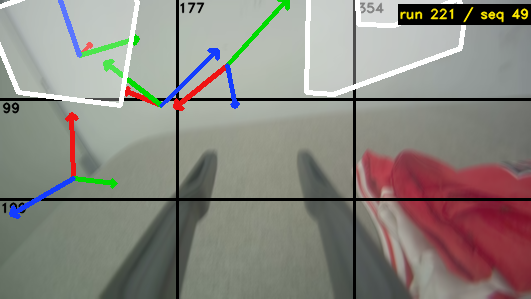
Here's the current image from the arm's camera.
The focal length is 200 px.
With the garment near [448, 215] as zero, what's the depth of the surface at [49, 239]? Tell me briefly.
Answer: The surface at [49, 239] is 10.4 centimeters farther back.
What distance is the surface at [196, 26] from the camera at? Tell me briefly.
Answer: The surface at [196, 26] sits about 55.3 centimeters away.
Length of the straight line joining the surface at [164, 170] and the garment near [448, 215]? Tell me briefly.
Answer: My estimate is 38.1 centimeters.
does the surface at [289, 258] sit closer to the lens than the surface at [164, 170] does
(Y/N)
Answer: Y.
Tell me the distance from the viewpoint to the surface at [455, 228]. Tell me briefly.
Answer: Maybe 15.1 centimeters.
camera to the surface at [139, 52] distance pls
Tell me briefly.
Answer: Its depth is about 59.0 centimeters.
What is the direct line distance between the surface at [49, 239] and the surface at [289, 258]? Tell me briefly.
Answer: Somewhere around 33.2 centimeters.
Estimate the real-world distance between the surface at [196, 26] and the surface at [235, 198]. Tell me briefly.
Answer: Just about 51.2 centimeters.
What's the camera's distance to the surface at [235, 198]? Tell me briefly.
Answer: Roughly 26.7 centimeters.
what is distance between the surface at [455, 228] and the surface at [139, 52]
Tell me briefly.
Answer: About 76.5 centimeters, straight-line.
